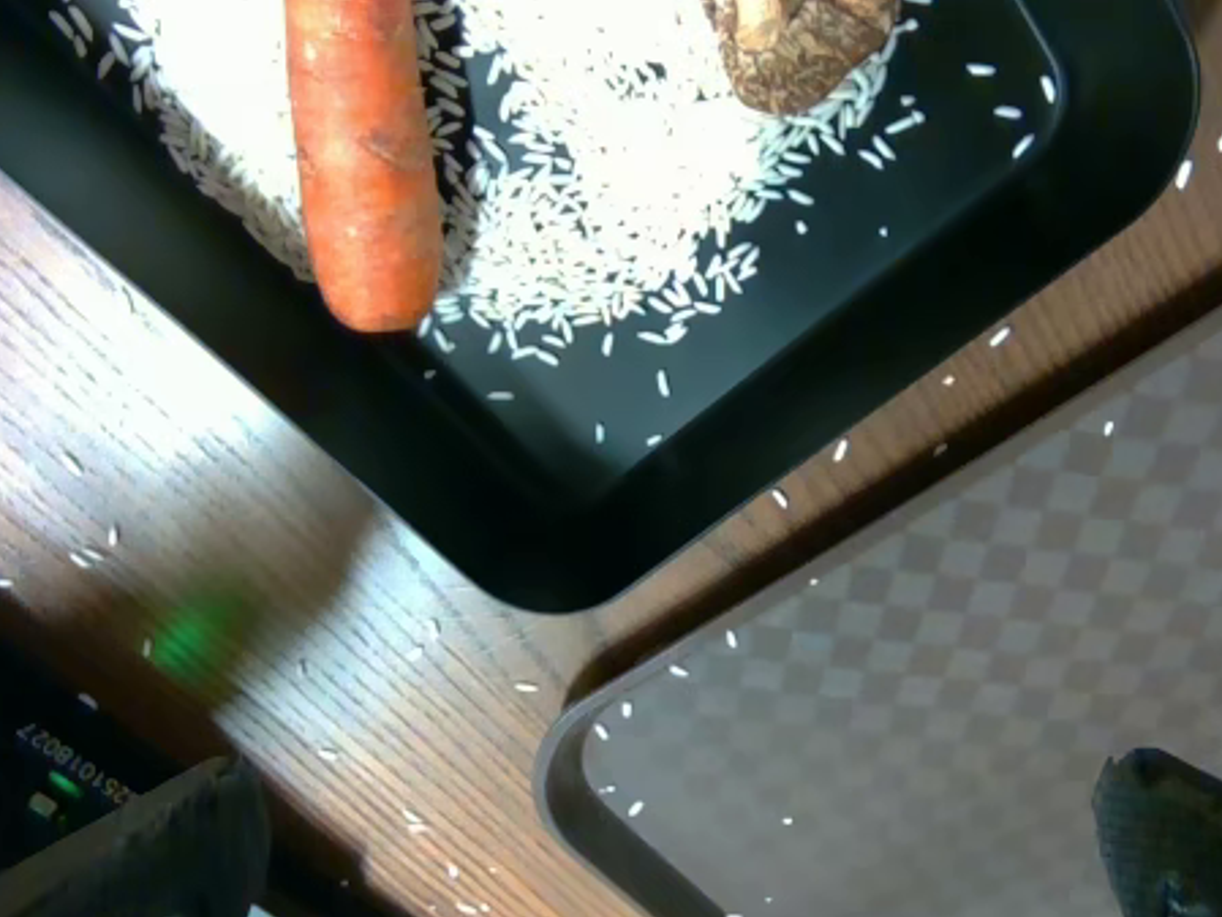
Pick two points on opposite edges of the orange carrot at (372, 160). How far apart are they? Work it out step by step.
True size: about 2.6 cm
Edge pixels: (301, 168), (431, 154)
Size in pixels = sqrt((431 - 301)^2 + (168 - 154)^2) = 131 px
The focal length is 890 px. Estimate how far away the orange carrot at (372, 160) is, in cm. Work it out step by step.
Depth = focal length * true size / size in pixels = 890 * 2.6 / 131 = 17.7 cm
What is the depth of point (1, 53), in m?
0.183
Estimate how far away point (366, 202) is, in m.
0.181
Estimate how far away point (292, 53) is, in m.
0.173
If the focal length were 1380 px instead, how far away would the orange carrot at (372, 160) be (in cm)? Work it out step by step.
Depth = focal length * true size / size in pixels = 1380 * 2.6 / 131 = 27.4 cm
